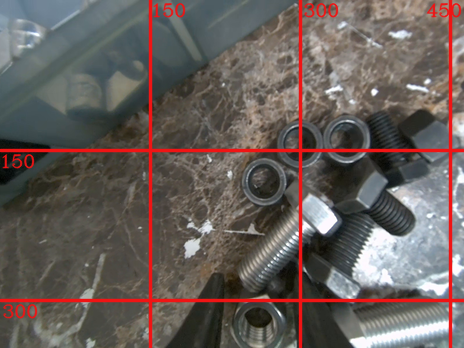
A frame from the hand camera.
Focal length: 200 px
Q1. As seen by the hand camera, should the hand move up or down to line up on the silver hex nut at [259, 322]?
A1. down

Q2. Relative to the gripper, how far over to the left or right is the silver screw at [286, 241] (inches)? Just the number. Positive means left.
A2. -0.5

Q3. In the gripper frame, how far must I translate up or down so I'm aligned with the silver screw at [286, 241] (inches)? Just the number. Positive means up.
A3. 1.1

